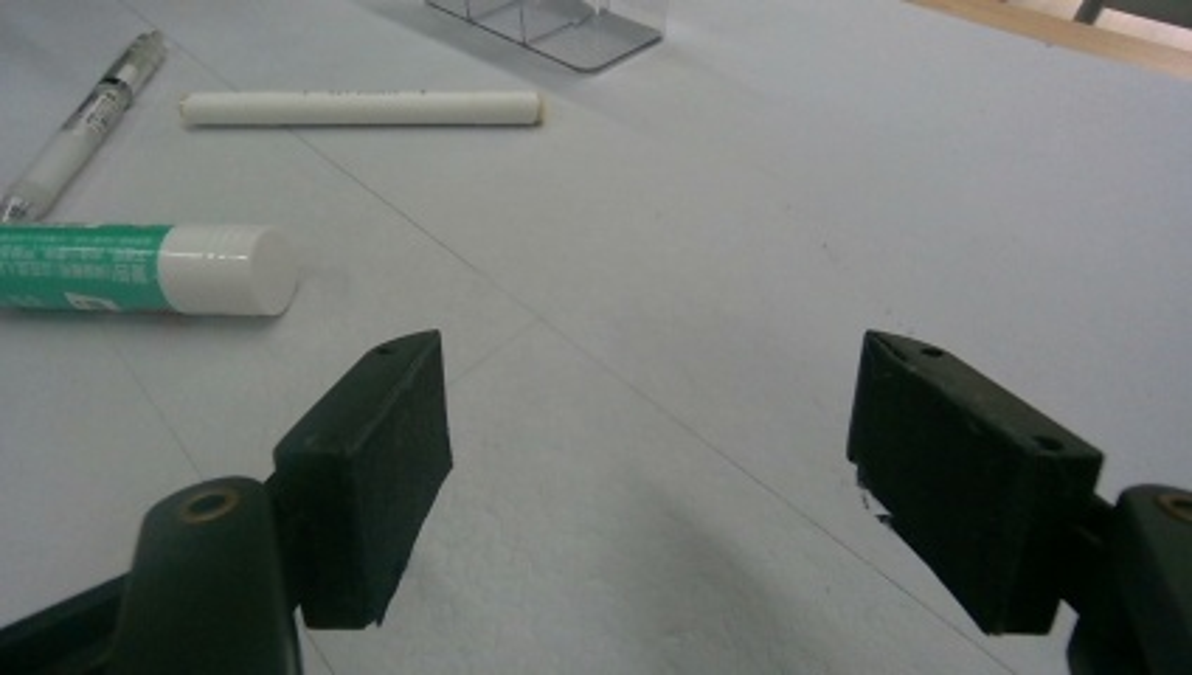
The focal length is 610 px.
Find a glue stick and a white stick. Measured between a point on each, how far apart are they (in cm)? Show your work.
Glue stick: pixel (94, 268), depth ≈ 16.1 cm
White stick: pixel (274, 108), depth ≈ 24.3 cm
Gap across the image ≈ 7.4 cm
Depth gap = 24.3 − 16.1 = 8.2 cm
Straight-line distance = √(gap across the image² + depth gap²) = √(7.4² + 8.2²) = 11.0 cm
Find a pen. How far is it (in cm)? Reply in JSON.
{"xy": [71, 147], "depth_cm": 22.7}
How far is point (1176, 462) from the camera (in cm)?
15.0
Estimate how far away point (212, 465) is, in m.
0.147
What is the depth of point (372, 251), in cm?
19.7
